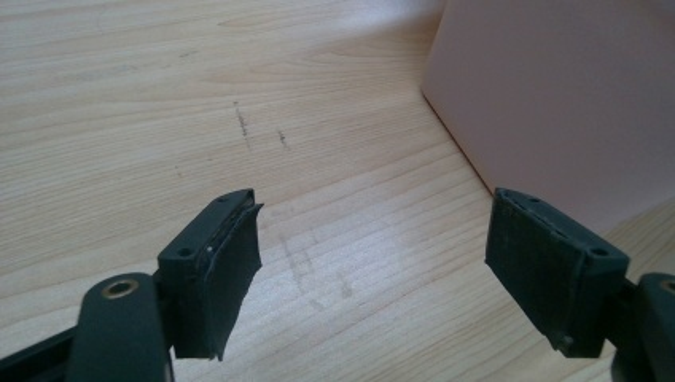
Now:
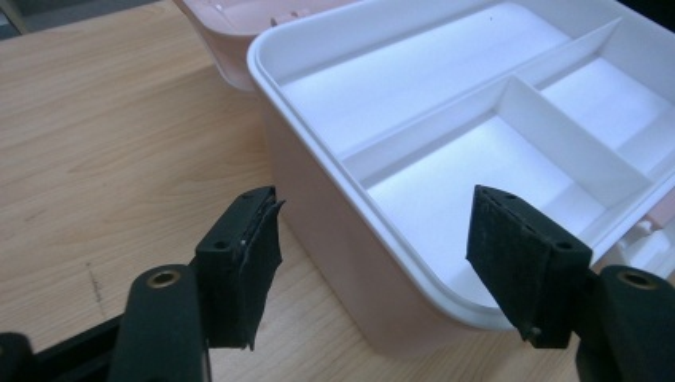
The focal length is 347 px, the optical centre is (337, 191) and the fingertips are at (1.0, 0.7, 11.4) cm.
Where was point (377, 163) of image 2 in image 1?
out of view
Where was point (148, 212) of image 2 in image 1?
[292, 71]
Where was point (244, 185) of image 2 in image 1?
[384, 67]
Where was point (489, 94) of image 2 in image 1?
out of view
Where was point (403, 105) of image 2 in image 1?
out of view
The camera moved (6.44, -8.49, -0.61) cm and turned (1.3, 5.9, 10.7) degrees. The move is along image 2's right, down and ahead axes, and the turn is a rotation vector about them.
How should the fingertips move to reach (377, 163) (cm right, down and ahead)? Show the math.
In image 1: out of view, so can't triangulate
Depth: about 16.2 cm
Right of the camera = (x - centre x) * depth / focal length = (377 - 337) * 16.2 / 347 = 1.9 cm
Down from the camera = (y - centre y) * depth / focal length = (163 - 191) * 16.2 / 347 = -1.3 cm
Offset = (right, down, depth) - fingertips = (1.9, -1.3, 16.2) - (1.0, 0.7, 11.4) = (0.9, -2.0, 4.8) cm
Would the fingertips close on that exact spot? no
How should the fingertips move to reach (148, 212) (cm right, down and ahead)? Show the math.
In image 1: (292, 71)
Lens distortion: small
Corrected for the turn = (292, 71) rotated by (-1.3, -5.9, -10.7) degrees = (234, 91)
Shift in y = 91 - 212 = -121 px
Pixels from centre = 91 - 191 = -100 px
Depth = (focal length * move down - pixels from centre * move ahead) / shift = (347 * (-8.49) - (-100) * (-0.61)) / (-121) = (-2946.03 - 61) / (-121) = -3007.03 / (-121) = 24.9 cm
Right of the camera = (x - centre x) * depth / focal length = (148 - 337) * 24.9 / 347 = -13.6 cm
Down from the camera = (y - centre y) * depth / focal length = (212 - 191) * 24.9 / 347 = 1.5 cm
Offset = (right, down, depth) - fingertips = (-13.6, 1.5, 24.9) - (1.0, 0.7, 11.4) = (-14.6, 0.8, 13.5) cm
Would the fingertips close on that exact spot? no
